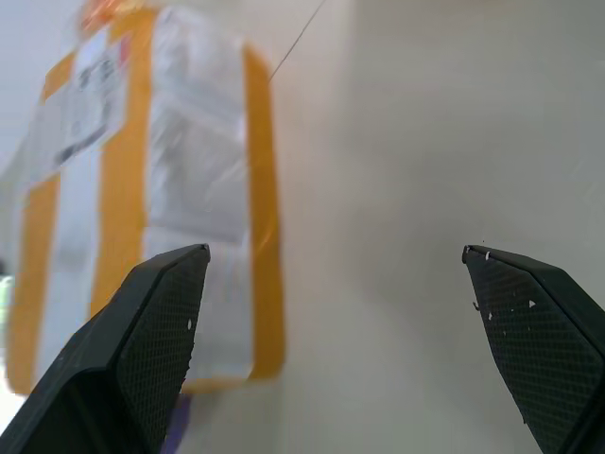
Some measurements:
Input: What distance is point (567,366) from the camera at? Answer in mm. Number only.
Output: 63
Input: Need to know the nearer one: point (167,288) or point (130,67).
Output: point (167,288)
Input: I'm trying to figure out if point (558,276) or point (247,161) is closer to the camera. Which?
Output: point (558,276)
